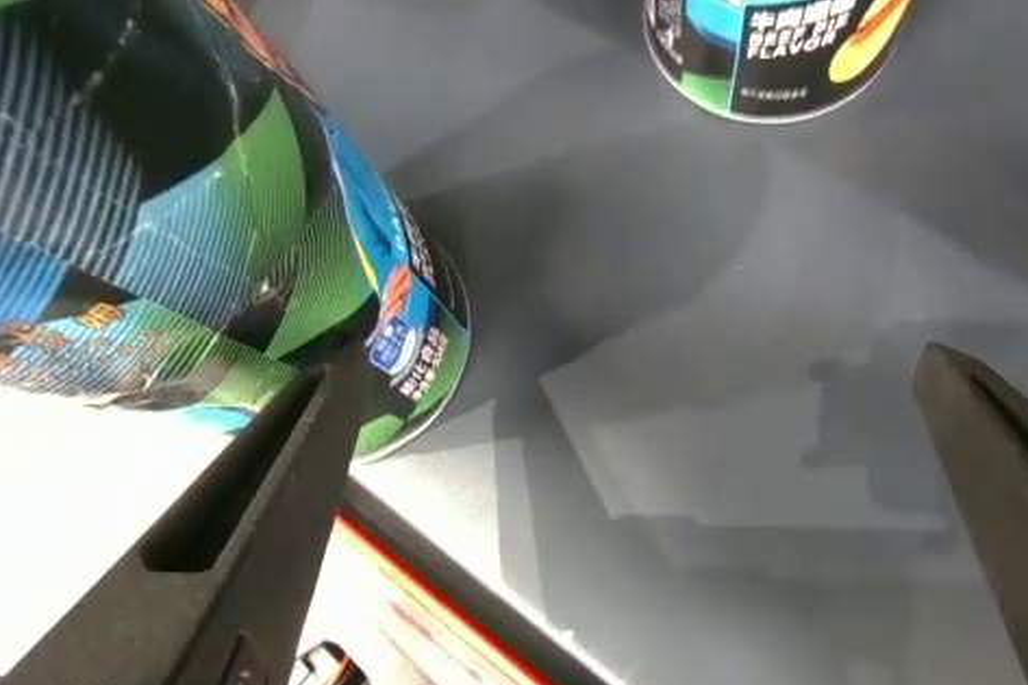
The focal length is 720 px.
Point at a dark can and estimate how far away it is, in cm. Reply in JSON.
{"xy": [768, 59], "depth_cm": 15.3}
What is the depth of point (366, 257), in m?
0.12
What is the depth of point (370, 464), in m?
0.17
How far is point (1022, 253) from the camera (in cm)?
15.7
